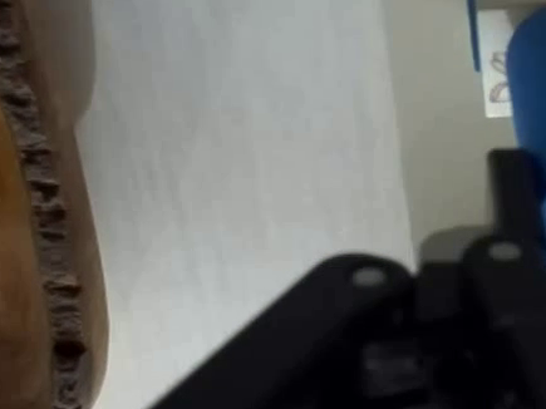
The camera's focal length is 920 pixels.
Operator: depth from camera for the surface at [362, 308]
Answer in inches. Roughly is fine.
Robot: I'd estimate 4 inches.
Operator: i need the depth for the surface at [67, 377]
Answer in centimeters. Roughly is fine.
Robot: Around 29 centimeters.
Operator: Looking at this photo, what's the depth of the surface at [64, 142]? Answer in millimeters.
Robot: Estimated at 257 millimeters.
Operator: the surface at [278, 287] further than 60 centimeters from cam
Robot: no
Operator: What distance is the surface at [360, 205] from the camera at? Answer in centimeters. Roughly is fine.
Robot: Around 31 centimeters.
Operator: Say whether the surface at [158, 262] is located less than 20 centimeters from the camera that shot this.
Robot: no
